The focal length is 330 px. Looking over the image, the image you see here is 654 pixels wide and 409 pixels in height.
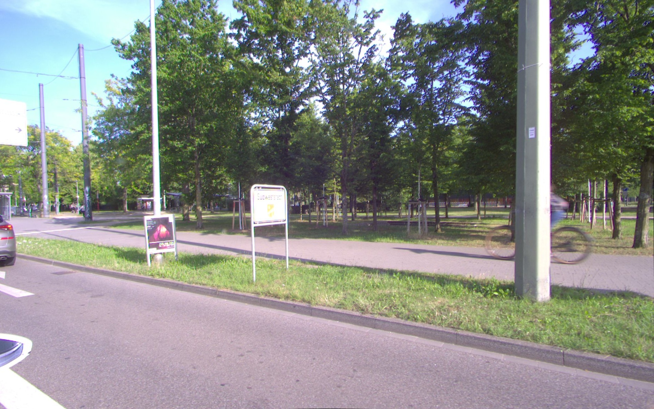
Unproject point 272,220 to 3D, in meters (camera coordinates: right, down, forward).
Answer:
(-1.07, 0.17, 6.49)

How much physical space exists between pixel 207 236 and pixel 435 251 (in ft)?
30.3

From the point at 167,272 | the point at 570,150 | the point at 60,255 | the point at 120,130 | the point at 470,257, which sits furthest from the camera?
the point at 120,130

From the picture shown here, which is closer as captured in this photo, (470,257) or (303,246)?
(470,257)

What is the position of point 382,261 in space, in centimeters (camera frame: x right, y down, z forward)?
(127, 112, 767)

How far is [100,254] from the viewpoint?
32.7ft

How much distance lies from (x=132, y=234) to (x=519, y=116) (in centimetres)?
1586

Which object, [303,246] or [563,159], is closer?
[563,159]

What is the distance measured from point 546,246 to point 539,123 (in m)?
1.62

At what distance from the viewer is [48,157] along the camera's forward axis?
118ft

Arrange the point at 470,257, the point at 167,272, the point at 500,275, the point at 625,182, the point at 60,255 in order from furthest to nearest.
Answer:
the point at 625,182, the point at 60,255, the point at 470,257, the point at 167,272, the point at 500,275

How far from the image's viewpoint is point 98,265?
856 centimetres

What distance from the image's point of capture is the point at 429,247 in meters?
9.43

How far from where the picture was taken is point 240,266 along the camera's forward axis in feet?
24.3

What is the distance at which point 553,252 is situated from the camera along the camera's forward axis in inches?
184

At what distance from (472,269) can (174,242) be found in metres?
6.96

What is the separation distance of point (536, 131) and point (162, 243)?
8.09 m

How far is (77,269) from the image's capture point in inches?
341

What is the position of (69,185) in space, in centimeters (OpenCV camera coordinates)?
(-4560, -434, 5912)

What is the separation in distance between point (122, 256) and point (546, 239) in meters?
9.97

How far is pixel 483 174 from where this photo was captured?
34.6 ft

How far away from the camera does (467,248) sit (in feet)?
30.1
